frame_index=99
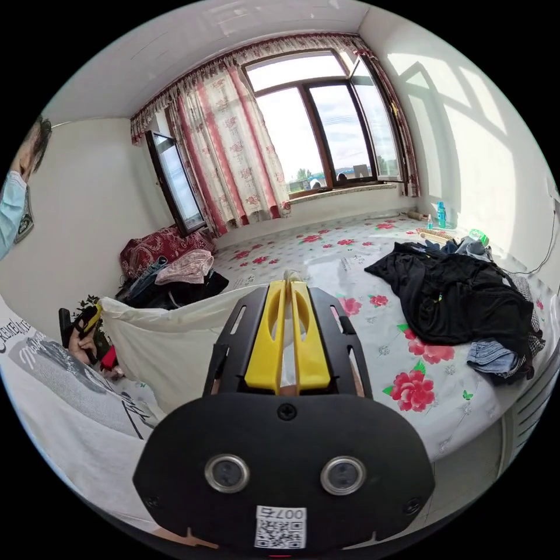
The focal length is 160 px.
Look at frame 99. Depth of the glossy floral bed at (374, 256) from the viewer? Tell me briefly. 1.04 meters, roughly.
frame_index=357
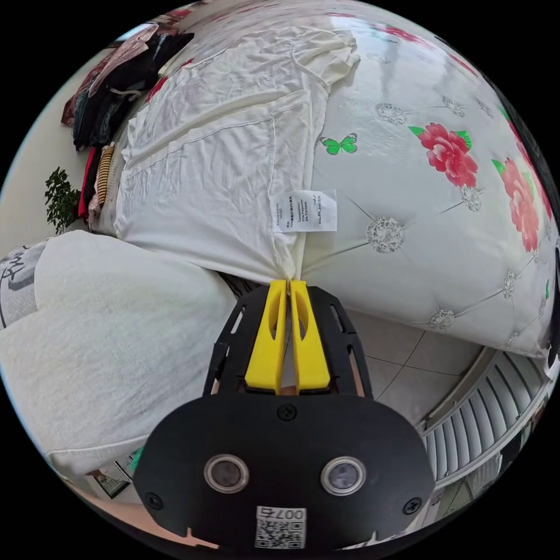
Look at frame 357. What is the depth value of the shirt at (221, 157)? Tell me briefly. 0.15 meters or so.
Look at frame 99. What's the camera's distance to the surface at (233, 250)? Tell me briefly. The surface at (233, 250) sits about 2.12 meters away.
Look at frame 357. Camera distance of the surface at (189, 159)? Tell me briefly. Its depth is about 0.16 meters.
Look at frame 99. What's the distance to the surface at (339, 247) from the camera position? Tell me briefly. I'd say 1.31 meters.
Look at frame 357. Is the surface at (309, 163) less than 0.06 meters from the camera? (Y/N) N.
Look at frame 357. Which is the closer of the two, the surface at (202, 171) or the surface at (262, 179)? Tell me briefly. The surface at (262, 179), I think.
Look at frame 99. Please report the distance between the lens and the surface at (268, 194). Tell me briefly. About 1.79 meters from the camera.
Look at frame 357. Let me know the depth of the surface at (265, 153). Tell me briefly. It's roughly 0.13 meters from the lens.
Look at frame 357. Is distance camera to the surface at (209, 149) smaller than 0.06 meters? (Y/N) N.
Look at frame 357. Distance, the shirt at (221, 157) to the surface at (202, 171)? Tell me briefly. My estimate is 0.03 meters.
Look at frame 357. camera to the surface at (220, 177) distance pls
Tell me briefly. 0.15 meters.
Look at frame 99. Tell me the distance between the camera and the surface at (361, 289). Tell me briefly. Looks like 0.80 meters.
